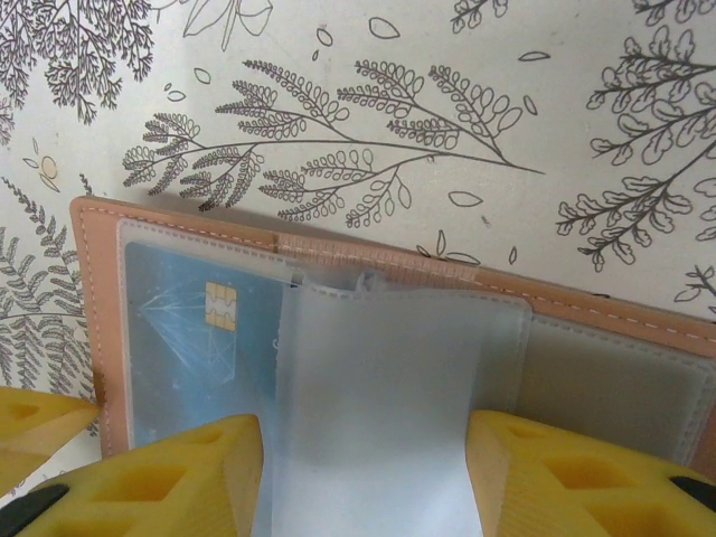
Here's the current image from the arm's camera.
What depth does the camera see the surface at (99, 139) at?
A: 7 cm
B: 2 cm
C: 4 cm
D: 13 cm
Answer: D
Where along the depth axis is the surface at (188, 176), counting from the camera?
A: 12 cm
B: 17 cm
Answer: A
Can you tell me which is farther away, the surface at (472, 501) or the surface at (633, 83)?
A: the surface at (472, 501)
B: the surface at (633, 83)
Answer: A
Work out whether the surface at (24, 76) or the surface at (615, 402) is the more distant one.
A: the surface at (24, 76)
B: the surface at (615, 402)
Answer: A
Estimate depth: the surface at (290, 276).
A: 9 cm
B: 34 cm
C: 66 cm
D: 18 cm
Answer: A
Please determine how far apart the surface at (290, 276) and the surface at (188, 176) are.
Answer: 5 cm
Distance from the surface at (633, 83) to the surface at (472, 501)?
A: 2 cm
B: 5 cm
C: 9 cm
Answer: C
